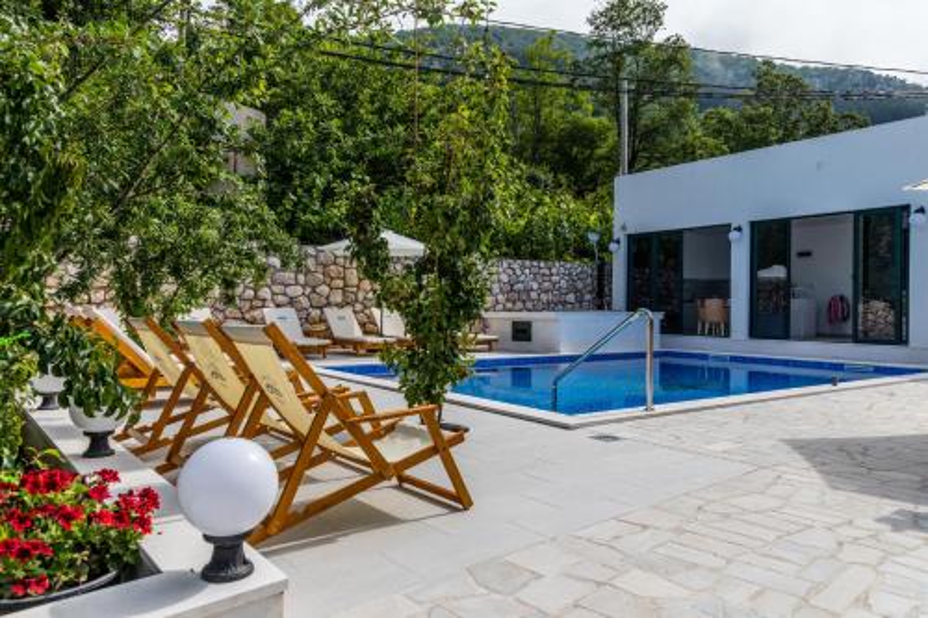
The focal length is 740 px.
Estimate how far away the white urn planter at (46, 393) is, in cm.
486.3
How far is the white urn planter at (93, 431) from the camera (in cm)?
364.6
